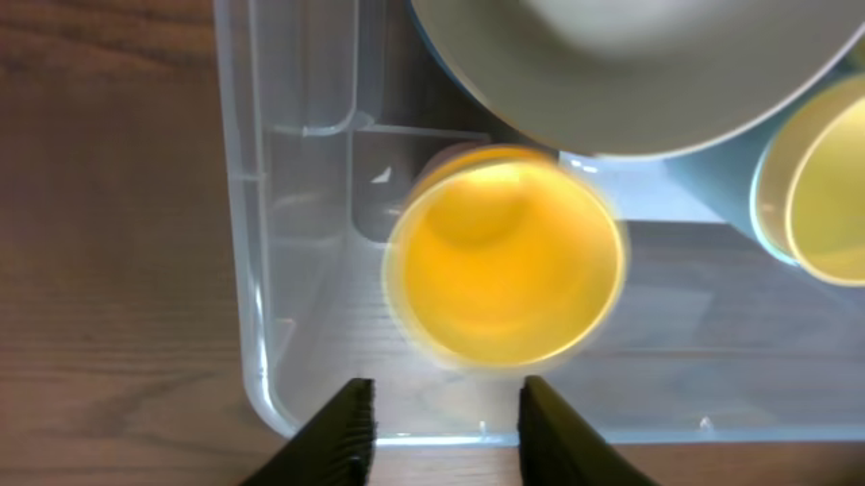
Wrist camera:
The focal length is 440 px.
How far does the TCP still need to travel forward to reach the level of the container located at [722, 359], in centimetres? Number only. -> 17.6
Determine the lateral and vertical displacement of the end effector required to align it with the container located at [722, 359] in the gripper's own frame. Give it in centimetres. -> 20.8 to the right, then 14.2 down
